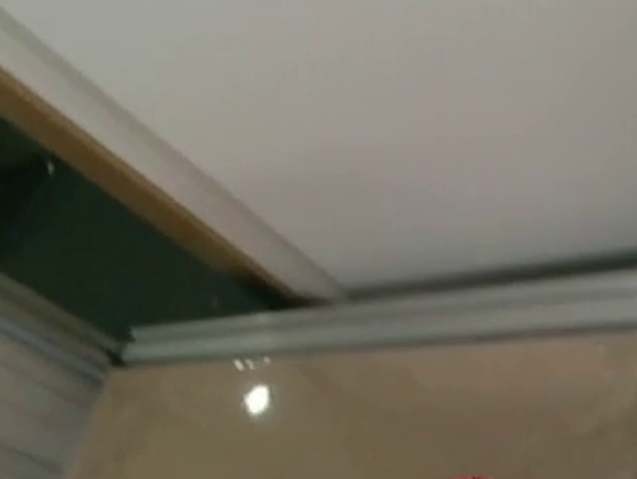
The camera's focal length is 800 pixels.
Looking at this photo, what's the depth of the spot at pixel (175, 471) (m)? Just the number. 0.740
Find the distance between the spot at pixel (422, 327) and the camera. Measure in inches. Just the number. 25.1
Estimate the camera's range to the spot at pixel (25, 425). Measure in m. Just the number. 0.904
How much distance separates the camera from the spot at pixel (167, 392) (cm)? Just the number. 82.1
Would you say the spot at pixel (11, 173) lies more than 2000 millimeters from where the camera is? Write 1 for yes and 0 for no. 1
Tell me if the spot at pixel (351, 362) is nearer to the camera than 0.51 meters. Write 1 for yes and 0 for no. 0
